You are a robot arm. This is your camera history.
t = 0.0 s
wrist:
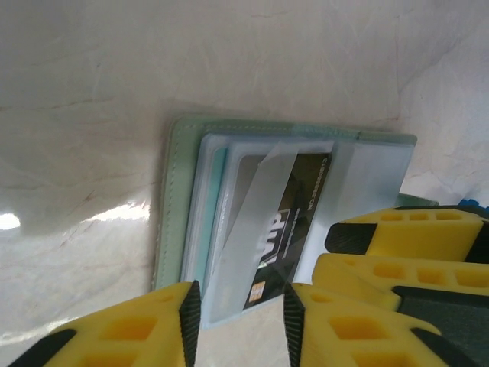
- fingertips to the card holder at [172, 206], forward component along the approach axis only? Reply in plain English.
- In the gripper's forward direction, the gap from the tips to the card holder at [172, 206] measures 3.3 cm.
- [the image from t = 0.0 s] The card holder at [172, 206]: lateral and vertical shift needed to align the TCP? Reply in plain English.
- The in-plane displacement between the gripper axis and the card holder at [172, 206] amounts to 2.7 cm to the left and 1.3 cm up.
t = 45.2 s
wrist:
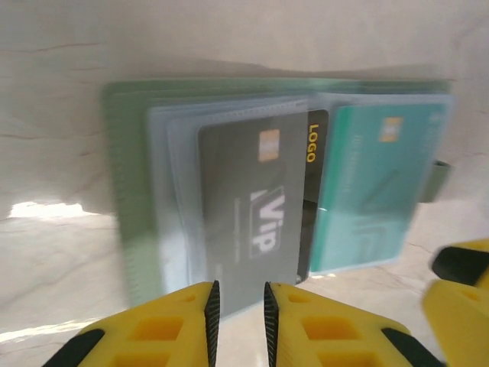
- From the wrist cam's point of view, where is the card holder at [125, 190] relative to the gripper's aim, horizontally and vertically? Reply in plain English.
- Lining up the fingers on the card holder at [125, 190] means moving them 4.2 cm to the left and 2.3 cm up.
